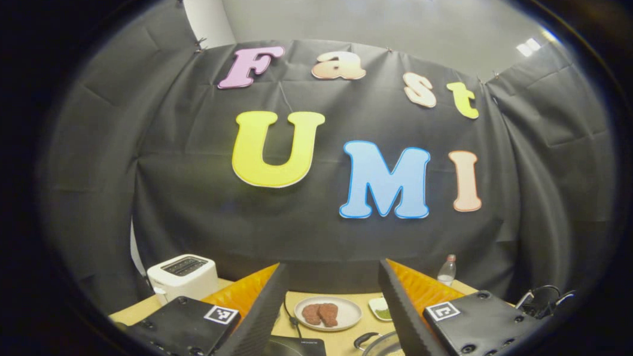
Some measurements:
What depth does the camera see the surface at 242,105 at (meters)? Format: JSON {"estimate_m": 0.740}
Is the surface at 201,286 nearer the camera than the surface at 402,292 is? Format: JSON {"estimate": false}
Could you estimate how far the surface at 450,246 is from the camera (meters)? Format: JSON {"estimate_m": 0.679}
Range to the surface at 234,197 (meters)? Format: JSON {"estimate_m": 0.668}
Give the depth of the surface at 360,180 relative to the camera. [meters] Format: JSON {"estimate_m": 0.707}
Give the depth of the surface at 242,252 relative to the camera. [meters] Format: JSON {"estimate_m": 0.647}
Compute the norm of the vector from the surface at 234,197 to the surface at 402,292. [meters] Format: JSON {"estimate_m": 0.682}
